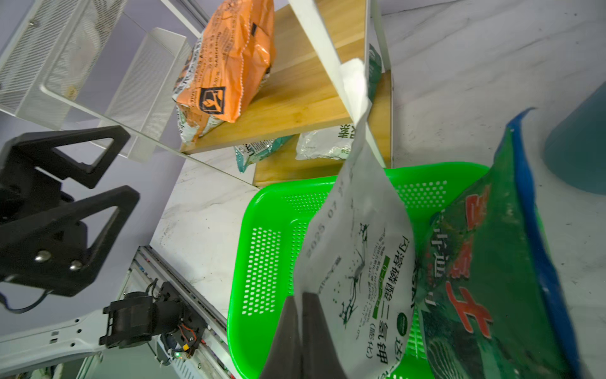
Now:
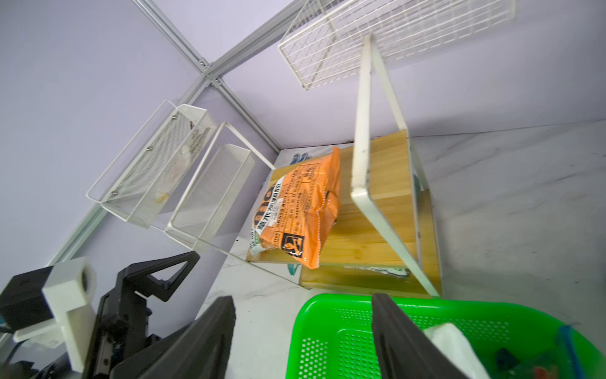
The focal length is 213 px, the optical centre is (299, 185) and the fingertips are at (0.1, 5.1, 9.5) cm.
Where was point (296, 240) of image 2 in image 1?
[216, 94]
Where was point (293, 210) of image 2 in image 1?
[211, 58]
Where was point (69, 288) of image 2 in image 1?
out of view
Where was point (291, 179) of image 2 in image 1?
[211, 24]
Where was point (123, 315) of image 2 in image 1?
[11, 186]
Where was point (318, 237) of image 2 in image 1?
[242, 85]
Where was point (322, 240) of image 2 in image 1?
[248, 91]
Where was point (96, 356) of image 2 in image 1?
out of view
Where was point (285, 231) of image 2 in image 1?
[203, 85]
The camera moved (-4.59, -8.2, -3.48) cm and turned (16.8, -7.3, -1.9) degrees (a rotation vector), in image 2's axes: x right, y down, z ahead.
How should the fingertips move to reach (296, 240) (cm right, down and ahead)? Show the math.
Match in image 1: (216, 94)
Lens distortion: small, but non-square pixels can throw off triangulation
Depth by eye ≈ 25.9 cm
Right of the camera ≈ -0.3 cm
Down from the camera ≈ 6.3 cm
From the fingertips = (right, down, depth) - fingertips = (-0.3, 6.3, 25.9) - (0.1, 5.1, 9.5) = (-0.4, 1.2, 16.4) cm
Between the fingers? no
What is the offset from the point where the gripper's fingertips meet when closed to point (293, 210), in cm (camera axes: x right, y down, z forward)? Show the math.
Match in image 1: (211, 58)
Lens distortion: small, but non-square pixels can throw off triangulation
Depth by eye ≈ 27.6 cm
Right of the camera = (x - centre x) · depth / focal length = (293 - 299) · 27.6 / 213 = -0.8 cm
Down from the camera = (y - centre y) · depth / focal length = (210 - 185) · 27.6 / 213 = 3.2 cm
From the fingertips = (right, down, depth) - fingertips = (-0.8, 3.2, 27.6) - (0.1, 5.1, 9.5) = (-0.9, -1.9, 18.1) cm
Between the fingers? no
